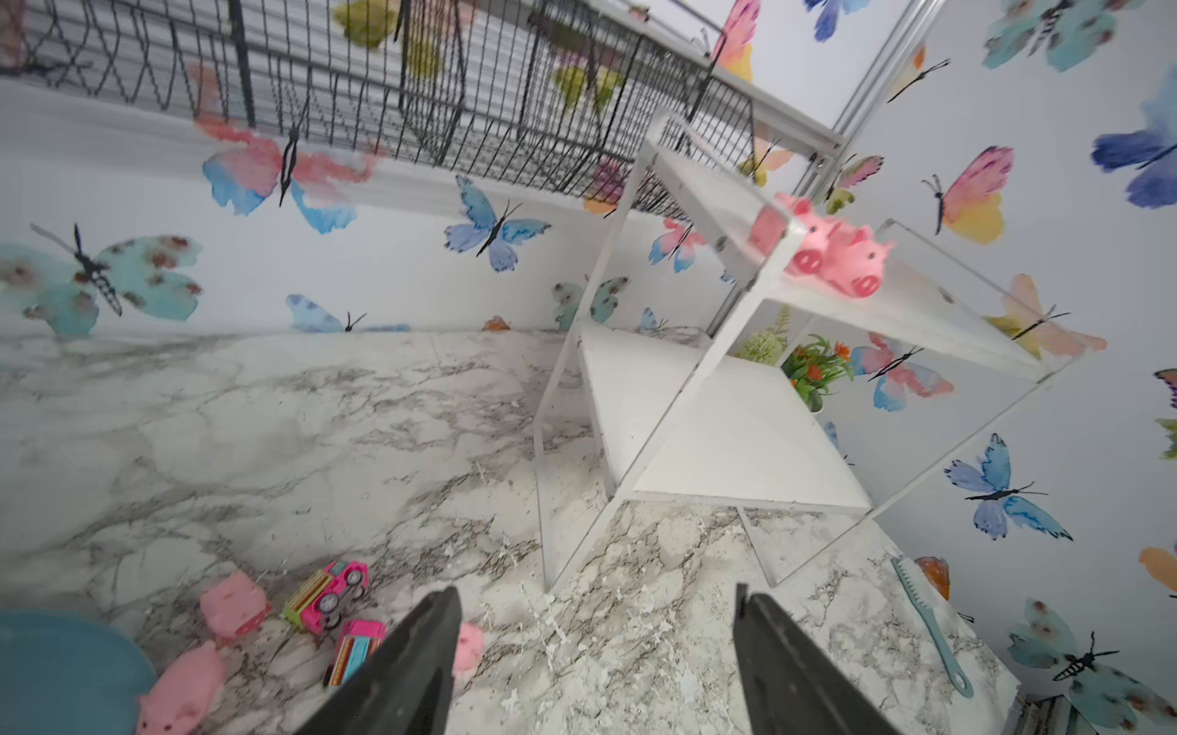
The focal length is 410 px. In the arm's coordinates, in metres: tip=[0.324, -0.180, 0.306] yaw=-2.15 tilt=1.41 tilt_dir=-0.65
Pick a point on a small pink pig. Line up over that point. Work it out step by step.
Small pink pig: at (852, 269)
Going straight down, the gripper lands: below the image
Offset right in the image ≈ 0.121 m
Offset up in the image ≈ 0.156 m
Image right, in the arm's axes = (cos(yaw), sin(yaw)) = (cos(-2.15), sin(-2.15)) = (-0.547, -0.837)
Image up, in the arm's axes = (-sin(yaw), cos(yaw)) = (0.837, -0.547)
Move = offset right × image right + offset up × image up = 0.121 × (-0.547, -0.837) + 0.156 × (0.837, -0.547) = (0.064, -0.187) m
Target = tip + move = (0.324, -0.180) + (0.064, -0.187) = (0.388, -0.367) m
Length of the move = √(0.064² + (-0.187)²) = 0.198 m
Lined up to begin with (within 0.02 m)? 0.198 ≥ 0.02, so no
